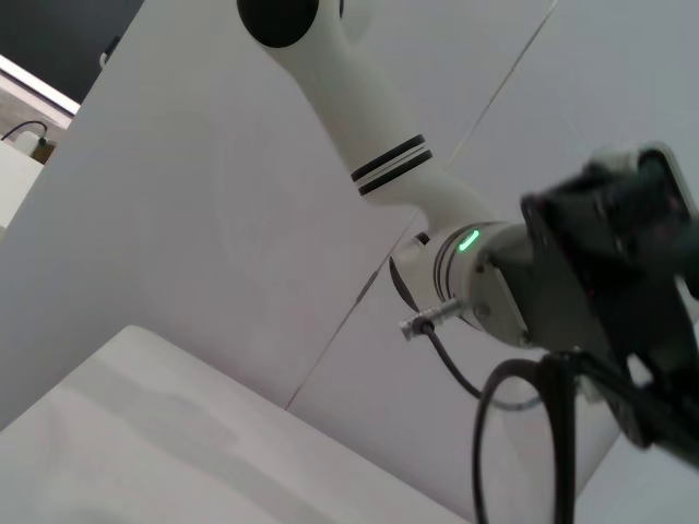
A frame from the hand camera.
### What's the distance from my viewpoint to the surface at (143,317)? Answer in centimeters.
73.1

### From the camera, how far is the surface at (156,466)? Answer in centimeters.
48.3

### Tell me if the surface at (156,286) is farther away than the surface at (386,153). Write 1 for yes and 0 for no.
1

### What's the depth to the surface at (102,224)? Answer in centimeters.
71.5

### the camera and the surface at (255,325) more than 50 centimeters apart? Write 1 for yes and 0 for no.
1

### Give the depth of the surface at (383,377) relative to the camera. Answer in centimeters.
76.4

